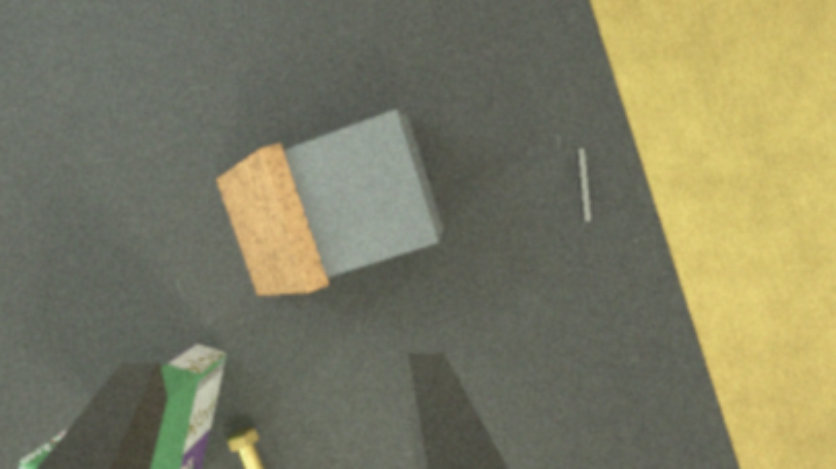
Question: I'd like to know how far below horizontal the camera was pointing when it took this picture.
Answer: 82°

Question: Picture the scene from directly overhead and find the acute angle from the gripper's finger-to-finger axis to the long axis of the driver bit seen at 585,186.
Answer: 83°

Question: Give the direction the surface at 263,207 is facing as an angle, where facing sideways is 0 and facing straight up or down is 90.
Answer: 38°

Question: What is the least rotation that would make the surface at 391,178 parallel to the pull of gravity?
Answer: 90°

